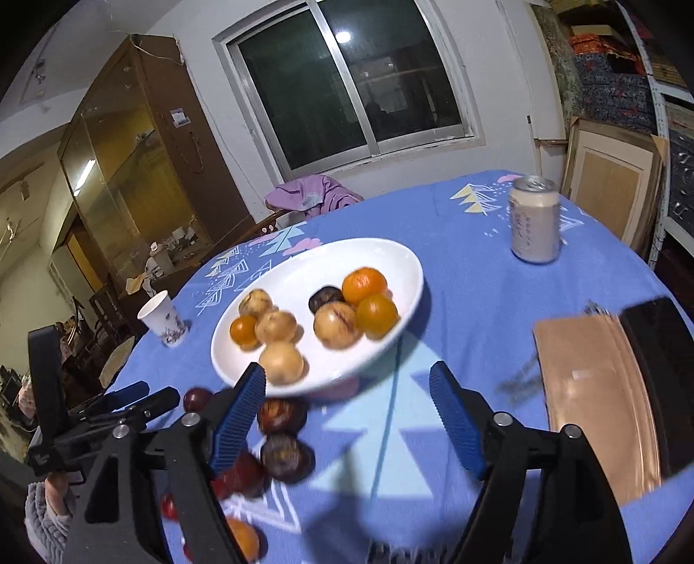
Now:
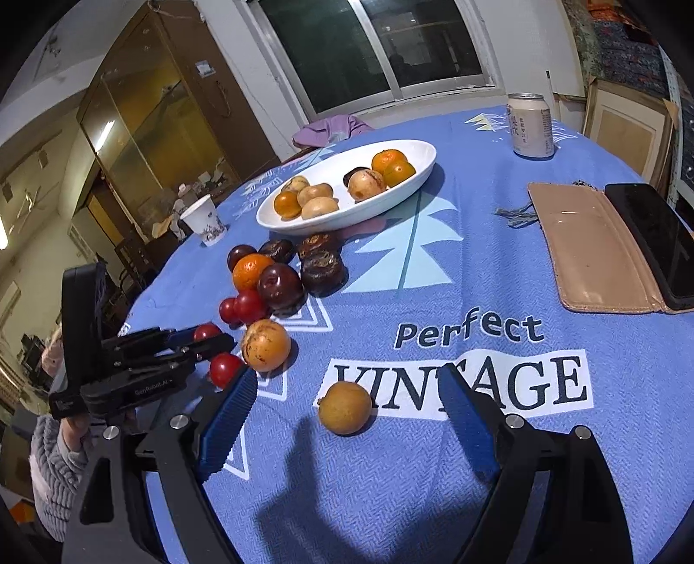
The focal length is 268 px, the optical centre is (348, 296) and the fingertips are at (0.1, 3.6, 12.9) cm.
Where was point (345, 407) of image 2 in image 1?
out of view
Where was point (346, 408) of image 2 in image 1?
out of view
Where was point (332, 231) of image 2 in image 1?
[294, 397]
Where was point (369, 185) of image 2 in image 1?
[338, 332]
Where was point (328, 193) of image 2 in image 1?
[291, 329]
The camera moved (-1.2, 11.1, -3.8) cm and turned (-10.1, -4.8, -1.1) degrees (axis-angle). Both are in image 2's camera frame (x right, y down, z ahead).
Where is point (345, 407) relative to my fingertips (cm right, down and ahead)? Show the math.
Same point in image 1: out of view, so can't triangulate
Estimated depth ≈ 12.3 cm
Right of the camera ≈ -0.2 cm
Down from the camera ≈ 5.4 cm
From the fingertips = (right, down, depth) - fingertips = (-0.2, 5.4, 12.3) - (0.1, 3.6, 12.9) = (-0.3, 1.8, -0.6) cm
Between the fingers? maybe
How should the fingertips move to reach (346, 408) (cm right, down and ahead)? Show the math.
Same point in image 1: out of view, so can't triangulate
Estimated depth ≈ 12.3 cm
Right of the camera ≈ -0.1 cm
Down from the camera ≈ 5.5 cm
From the fingertips = (right, down, depth) - fingertips = (-0.1, 5.5, 12.3) - (0.1, 3.6, 12.9) = (-0.2, 1.9, -0.6) cm
Between the fingers? maybe
